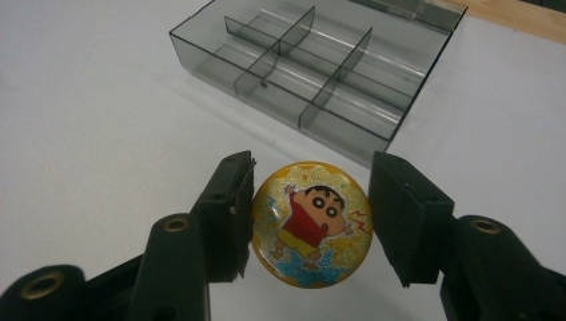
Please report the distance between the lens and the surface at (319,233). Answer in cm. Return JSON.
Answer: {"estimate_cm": 8.5}
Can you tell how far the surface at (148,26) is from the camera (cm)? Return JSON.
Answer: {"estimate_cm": 30.0}
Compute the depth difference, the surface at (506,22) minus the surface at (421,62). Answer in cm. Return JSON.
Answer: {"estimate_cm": 8.1}
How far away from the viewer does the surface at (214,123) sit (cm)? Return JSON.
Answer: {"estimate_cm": 23.4}
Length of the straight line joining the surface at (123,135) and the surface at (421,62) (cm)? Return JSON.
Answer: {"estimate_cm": 25.6}
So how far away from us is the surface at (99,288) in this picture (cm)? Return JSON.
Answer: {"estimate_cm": 6.2}
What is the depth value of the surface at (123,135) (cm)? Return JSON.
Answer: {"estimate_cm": 22.9}
